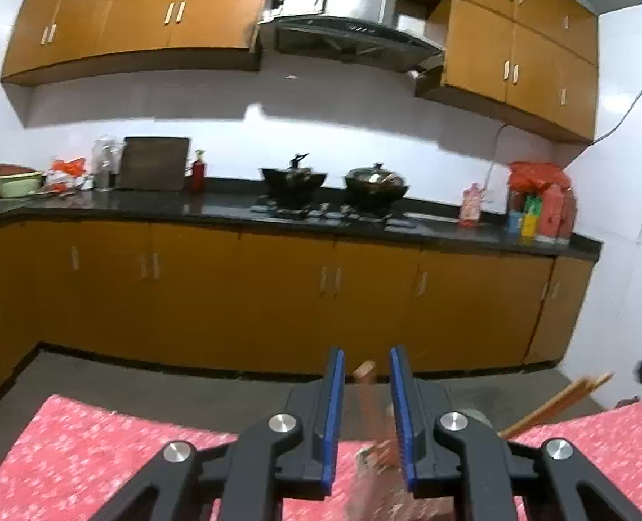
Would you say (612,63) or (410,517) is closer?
(410,517)

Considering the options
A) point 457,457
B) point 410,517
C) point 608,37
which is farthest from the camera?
point 608,37

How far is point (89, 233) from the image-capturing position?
1240 mm

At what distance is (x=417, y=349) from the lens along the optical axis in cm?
156.7

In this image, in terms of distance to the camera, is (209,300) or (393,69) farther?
(393,69)

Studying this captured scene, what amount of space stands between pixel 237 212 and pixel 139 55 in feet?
3.227

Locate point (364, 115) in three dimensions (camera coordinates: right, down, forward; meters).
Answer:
(0.222, -0.799, 1.778)

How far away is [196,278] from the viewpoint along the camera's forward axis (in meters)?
1.349

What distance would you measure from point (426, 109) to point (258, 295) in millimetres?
1376

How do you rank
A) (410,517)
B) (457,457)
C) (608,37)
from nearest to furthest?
(457,457)
(410,517)
(608,37)

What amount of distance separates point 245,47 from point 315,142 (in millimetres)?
660

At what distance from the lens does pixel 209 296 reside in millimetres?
1377

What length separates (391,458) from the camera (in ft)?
0.780

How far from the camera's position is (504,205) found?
1987mm

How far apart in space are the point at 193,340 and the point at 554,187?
2.054 metres

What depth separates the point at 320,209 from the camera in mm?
1534

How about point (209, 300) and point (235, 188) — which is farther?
point (235, 188)

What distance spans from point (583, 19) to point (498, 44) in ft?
2.746

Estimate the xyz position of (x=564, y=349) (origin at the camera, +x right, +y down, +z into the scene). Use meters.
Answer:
(1.486, 0.551, 1.703)

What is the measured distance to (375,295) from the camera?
1.454 metres

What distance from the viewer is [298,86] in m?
1.704

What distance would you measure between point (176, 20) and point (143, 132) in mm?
671

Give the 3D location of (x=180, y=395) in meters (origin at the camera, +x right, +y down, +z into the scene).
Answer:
(-0.623, 0.571, 1.331)
